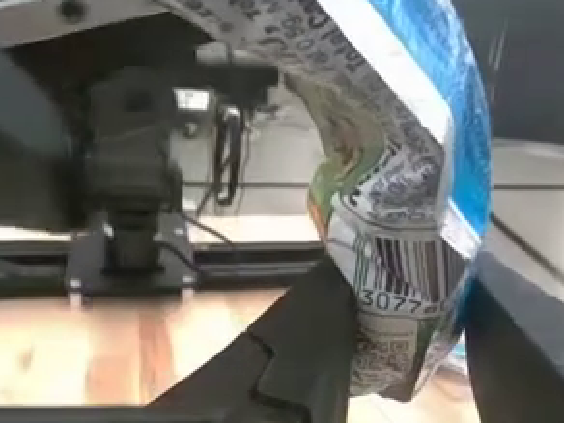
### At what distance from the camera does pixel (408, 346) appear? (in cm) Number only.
9.5

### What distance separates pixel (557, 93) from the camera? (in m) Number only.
4.194

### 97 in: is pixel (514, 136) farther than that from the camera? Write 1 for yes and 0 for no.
1

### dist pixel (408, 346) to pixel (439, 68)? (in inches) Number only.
1.7

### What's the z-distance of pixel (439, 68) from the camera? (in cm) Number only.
7.8

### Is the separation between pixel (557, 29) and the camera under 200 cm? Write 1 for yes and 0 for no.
0

